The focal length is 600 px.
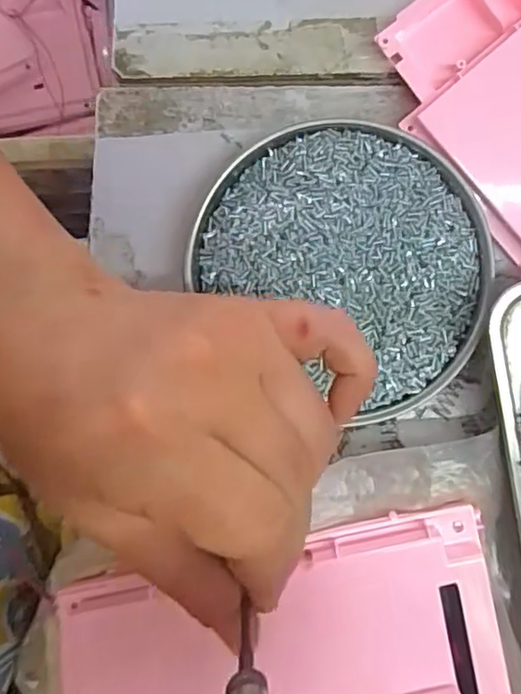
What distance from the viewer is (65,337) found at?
0.661 ft

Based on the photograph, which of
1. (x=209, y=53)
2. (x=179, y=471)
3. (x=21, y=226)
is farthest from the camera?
(x=209, y=53)

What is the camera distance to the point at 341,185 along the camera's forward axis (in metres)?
0.271

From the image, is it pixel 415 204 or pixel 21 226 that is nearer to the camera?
pixel 21 226

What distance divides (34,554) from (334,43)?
311 millimetres

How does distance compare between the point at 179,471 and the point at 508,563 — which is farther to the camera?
the point at 508,563

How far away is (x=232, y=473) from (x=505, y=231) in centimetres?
17.5

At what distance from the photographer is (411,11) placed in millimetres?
257

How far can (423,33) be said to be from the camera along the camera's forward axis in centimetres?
26.1

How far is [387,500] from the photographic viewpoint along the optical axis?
26.1 centimetres

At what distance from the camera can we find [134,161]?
303 millimetres

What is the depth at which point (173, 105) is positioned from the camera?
0.981 feet

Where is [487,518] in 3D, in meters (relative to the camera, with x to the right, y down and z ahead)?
(0.095, 0.068, 0.258)

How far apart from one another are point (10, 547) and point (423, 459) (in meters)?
0.227

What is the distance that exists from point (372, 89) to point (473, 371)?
0.150 meters

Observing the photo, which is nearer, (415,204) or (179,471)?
(179,471)

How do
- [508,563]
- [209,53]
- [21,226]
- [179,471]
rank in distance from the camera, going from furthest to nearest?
1. [209,53]
2. [508,563]
3. [21,226]
4. [179,471]

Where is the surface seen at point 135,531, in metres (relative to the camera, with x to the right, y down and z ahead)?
(-0.033, 0.049, 0.197)

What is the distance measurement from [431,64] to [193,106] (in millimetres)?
122

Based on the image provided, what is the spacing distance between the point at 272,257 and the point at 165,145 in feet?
0.278

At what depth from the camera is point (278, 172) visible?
10.87 inches

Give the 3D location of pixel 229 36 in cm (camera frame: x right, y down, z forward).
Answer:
(-1.6, -15.8, 28.5)

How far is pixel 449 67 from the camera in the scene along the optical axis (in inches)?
10.53
